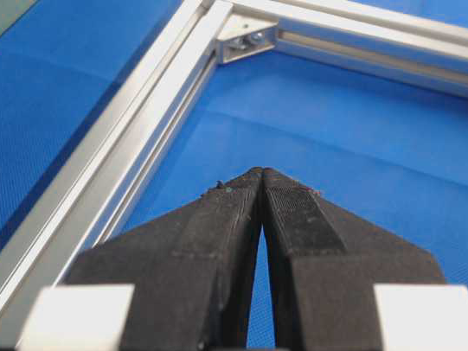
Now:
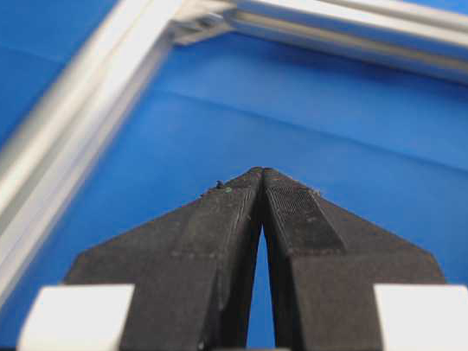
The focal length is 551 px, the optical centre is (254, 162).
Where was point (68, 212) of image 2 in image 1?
[120, 231]
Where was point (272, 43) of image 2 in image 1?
[314, 62]
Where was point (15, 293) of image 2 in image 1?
hidden
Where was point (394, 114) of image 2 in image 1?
[437, 134]
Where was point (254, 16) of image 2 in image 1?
[296, 35]
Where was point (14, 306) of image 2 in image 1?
hidden
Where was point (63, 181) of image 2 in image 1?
[117, 203]
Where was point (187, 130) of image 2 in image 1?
[233, 150]
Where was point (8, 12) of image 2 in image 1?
[54, 30]
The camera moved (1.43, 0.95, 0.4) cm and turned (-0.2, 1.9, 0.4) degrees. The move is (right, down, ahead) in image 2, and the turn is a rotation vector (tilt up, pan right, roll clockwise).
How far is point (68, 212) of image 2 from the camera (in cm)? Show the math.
Match in image 1: (120, 231)
Lens distortion: small
Without the rotation = (120, 231) rotated by (0.2, -1.9, -0.4) degrees = (101, 231)
Parallax in x = 101 − 68 = 33 px
Pixels from centre = 101 − 254 = -153 px
Depth = (focal length × move right − pixels from centre × move ahead) / parallax = (551 × 1.43 − (-153) × 0.4) / 33 = (787.93 − (-61.2)) / 33 = 849.13 / 33 = 25.7 cm
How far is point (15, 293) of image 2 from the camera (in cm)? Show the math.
Match in image 1: hidden, so can't triangulate
Depth by eye ≈ 23.2 cm
